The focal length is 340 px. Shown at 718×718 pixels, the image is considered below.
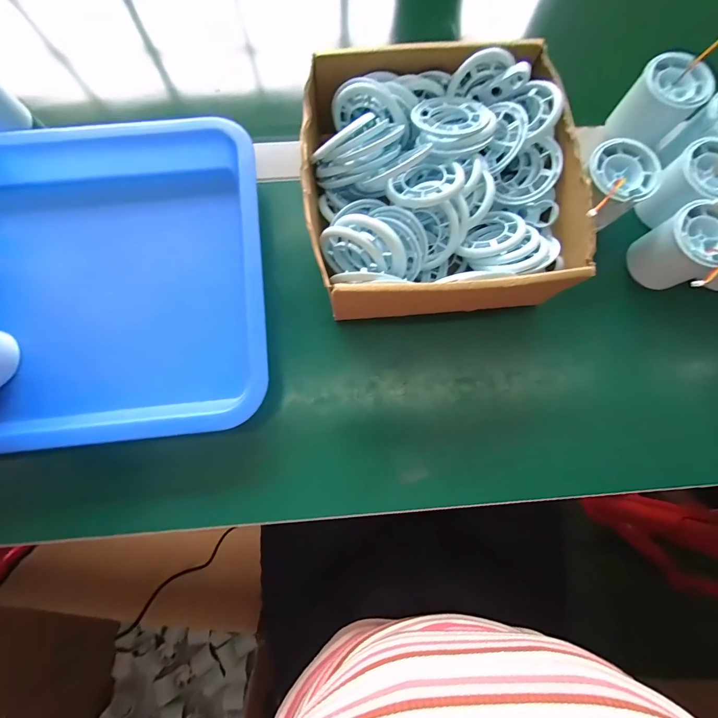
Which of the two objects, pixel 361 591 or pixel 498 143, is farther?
pixel 361 591

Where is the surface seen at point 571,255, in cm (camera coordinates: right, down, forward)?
(16.1, -7.8, 26.0)

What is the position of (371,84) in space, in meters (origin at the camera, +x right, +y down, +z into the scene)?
(0.009, -0.206, 0.257)

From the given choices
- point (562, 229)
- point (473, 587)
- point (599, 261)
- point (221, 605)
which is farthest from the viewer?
point (221, 605)

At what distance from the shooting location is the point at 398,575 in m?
0.41

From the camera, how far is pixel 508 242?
25.9cm

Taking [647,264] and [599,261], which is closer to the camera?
[647,264]

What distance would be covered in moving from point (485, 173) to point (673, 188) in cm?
16.3

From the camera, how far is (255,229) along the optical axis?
277 millimetres

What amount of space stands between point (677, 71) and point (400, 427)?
38.4 centimetres

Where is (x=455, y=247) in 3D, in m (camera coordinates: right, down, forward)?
(0.074, -0.086, 0.264)

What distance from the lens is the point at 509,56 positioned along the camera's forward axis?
264 mm

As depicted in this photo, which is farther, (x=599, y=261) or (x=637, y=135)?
(x=599, y=261)

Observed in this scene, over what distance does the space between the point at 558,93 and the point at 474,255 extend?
13.4 centimetres

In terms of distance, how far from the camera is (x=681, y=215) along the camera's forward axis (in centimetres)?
26.5

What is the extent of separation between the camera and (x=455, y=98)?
0.28 m

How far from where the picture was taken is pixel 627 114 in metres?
0.32

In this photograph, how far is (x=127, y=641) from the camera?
815 millimetres

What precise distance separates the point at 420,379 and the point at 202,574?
85.4cm

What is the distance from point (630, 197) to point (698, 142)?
0.08 metres

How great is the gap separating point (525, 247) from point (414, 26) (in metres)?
0.95

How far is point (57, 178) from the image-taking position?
0.32 meters

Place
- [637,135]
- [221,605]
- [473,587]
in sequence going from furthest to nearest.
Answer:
[221,605]
[473,587]
[637,135]
